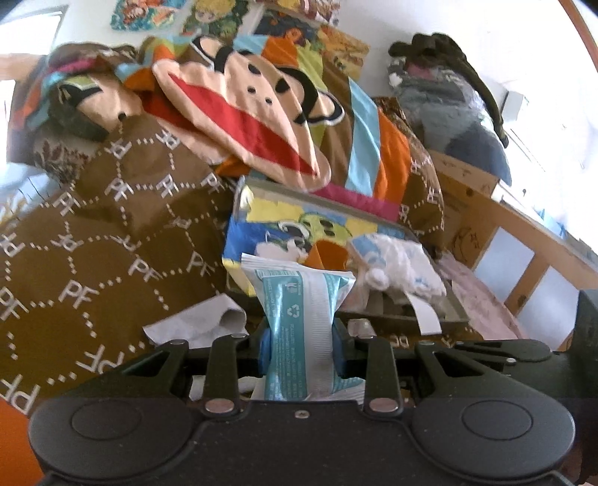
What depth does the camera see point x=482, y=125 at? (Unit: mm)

846mm

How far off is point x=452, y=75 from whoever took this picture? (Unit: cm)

85.7cm

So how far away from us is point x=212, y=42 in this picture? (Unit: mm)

403mm

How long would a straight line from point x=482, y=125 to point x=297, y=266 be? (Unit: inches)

44.0in

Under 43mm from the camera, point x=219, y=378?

No

